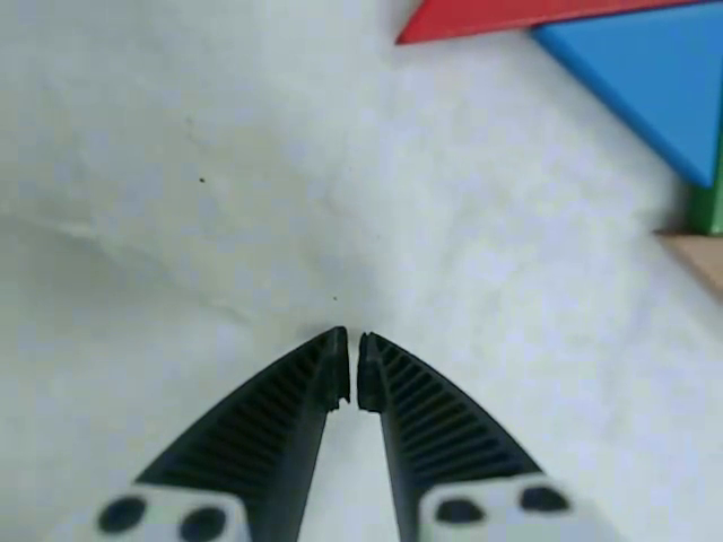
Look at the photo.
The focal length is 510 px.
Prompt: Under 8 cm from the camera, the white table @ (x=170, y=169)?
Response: nope

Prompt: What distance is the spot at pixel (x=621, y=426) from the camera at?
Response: 13.1 cm

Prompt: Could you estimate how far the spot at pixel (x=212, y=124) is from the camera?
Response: 9.9 cm

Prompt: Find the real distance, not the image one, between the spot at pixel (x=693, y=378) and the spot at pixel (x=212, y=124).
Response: 12.2 cm

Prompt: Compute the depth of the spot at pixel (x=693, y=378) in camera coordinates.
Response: 12.2 cm

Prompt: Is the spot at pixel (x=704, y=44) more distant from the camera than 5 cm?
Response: yep

